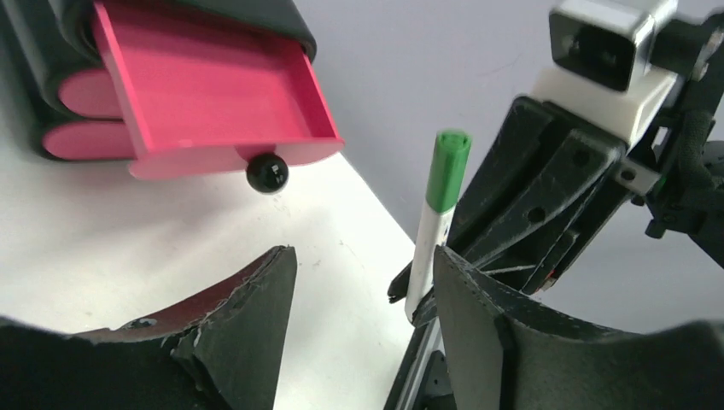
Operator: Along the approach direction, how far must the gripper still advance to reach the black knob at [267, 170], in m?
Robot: 0.105 meters
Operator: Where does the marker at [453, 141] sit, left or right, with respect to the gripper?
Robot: right
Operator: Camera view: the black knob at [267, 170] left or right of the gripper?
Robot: left
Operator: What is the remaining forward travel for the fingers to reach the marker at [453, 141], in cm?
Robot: 2.0 centimeters
